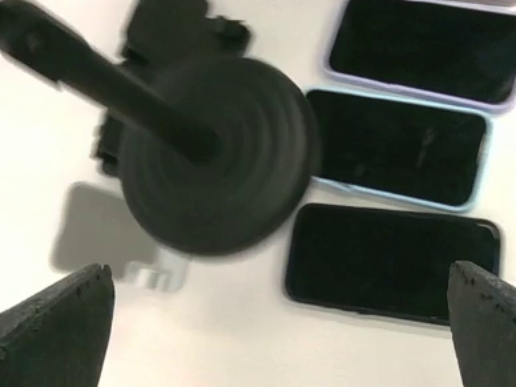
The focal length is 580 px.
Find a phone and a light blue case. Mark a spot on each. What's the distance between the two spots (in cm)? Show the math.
Phone: pixel (373, 257), depth ≈ 41.2 cm
Light blue case: pixel (333, 88), depth ≈ 45.1 cm
Gap across the image ≈ 13.1 cm
Depth gap = 45.1 − 41.2 = 3.9 cm
Straight-line distance = √(gap across the image² + depth gap²) = √(13.1² + 3.9²) = 13.7 cm
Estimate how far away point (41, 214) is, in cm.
52.8
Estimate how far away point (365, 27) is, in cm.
45.2
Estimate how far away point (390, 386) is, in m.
0.397
